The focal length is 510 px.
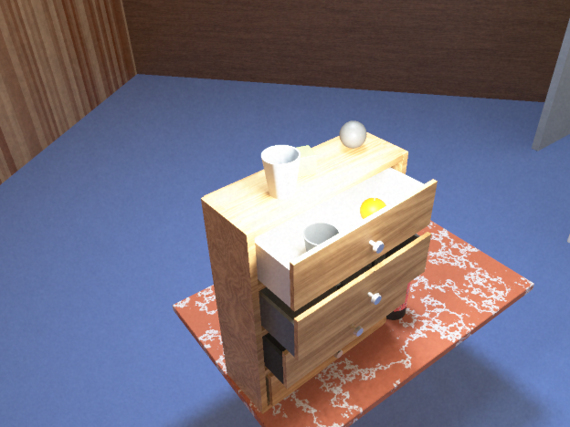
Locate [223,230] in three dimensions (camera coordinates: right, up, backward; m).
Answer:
(-0.130, -0.036, -1.081)

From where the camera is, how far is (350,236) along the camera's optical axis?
3.418ft

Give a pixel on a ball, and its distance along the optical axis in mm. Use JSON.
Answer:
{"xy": [353, 134], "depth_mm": 1219}

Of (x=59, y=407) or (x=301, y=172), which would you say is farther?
(x=59, y=407)

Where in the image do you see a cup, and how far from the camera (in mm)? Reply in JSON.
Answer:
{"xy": [281, 173], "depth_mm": 1047}

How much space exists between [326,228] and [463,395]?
1399mm

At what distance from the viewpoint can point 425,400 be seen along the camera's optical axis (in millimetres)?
2130

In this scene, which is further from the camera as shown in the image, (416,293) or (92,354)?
(92,354)

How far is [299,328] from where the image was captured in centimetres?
105.7

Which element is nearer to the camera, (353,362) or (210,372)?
(353,362)

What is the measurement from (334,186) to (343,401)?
62.6cm

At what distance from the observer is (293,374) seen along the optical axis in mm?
1220

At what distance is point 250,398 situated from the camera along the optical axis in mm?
1391

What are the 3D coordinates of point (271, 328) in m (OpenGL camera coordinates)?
(-0.030, -0.261, -1.163)

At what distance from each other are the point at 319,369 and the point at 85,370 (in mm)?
1332

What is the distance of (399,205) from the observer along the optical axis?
111.4 centimetres

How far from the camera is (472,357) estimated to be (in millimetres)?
2297

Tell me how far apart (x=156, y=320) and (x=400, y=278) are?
1.596 m

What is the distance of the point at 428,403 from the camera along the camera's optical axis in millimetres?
2117
